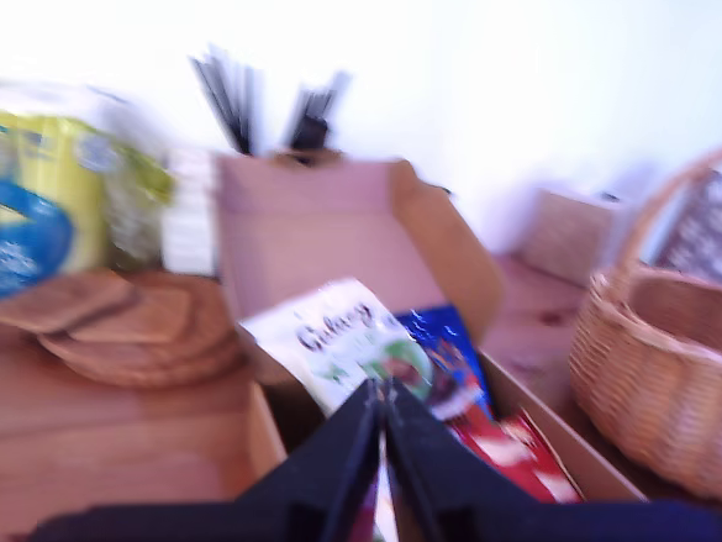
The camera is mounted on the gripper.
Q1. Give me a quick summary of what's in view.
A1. A dark gripper is over an open cardboard box of colourful snack packets on a wooden surface, with a wicker basket on the right and a yellow package on the left.

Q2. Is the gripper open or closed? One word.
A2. Closed

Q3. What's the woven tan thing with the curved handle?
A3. It's a wicker basket.

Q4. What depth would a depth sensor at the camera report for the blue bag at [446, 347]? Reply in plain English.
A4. In camera coordinates, the blue bag at [446, 347] has a depth of 47 centimeters.

